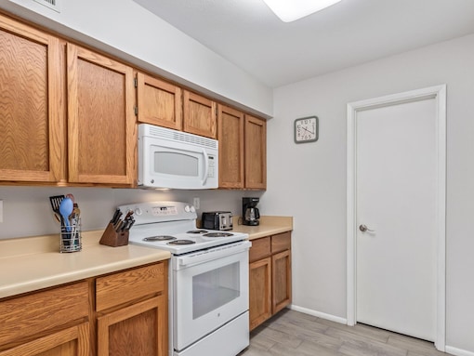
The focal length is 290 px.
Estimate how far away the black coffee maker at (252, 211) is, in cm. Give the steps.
Endpoints: (251, 197), (251, 225)
Actual span: about 30.3 cm
Span in the image = 225 - 197 = 28 px
Distance = focal length * actual span / span in the image = 290 * 30.3 / 28 = 313.8 cm
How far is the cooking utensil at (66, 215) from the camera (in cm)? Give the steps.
Endpoints: (67, 195), (67, 231)
Actual span: about 20.6 cm
Span in the image = 231 - 195 = 36 px
Distance = focal length * actual span / span in the image = 290 * 20.6 / 36 = 165.9 cm
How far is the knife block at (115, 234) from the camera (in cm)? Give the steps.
Endpoints: (100, 238), (128, 238)
Actual span: about 18.4 cm
Span in the image = 128 - 100 = 28 px
Distance = focal length * actual span / span in the image = 290 * 18.4 / 28 = 190.6 cm
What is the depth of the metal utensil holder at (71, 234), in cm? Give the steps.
Endpoints: (74, 215), (74, 252)
Actual span: about 21.4 cm
Span in the image = 252 - 215 = 37 px
Distance = focal length * actual span / span in the image = 290 * 21.4 / 37 = 167.7 cm
